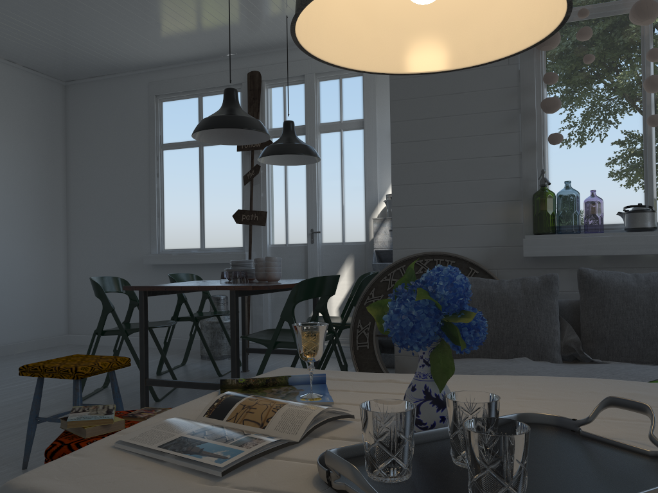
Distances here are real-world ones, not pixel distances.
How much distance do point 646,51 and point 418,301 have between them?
3213 millimetres

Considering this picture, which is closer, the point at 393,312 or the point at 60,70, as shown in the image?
the point at 393,312

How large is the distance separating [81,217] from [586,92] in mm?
6649

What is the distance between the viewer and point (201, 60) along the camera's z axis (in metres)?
7.21

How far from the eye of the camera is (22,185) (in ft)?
24.0

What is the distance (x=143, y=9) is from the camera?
5764 millimetres

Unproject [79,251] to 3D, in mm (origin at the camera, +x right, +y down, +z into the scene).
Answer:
(-3465, -77, 7907)

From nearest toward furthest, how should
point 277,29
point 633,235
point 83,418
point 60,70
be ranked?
point 83,418
point 633,235
point 277,29
point 60,70

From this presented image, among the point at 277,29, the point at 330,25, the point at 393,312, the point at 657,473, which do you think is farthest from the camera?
the point at 277,29

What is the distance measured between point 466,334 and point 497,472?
1.35 feet

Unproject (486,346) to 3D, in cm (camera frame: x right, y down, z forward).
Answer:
(85, 49, 307)

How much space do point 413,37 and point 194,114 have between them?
6255 mm

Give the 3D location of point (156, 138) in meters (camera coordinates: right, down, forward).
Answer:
(-2.27, -1.55, 7.49)

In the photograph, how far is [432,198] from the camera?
3.88 m

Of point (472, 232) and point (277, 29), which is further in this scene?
point (277, 29)

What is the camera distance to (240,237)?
7.11 m

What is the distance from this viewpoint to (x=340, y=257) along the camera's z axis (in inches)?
261

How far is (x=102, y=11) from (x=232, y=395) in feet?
18.6

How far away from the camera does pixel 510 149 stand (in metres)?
3.71

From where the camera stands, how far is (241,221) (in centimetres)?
679

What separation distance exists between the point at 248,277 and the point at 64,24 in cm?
362

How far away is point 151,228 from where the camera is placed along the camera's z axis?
7484 mm

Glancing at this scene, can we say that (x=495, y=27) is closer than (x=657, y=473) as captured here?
No
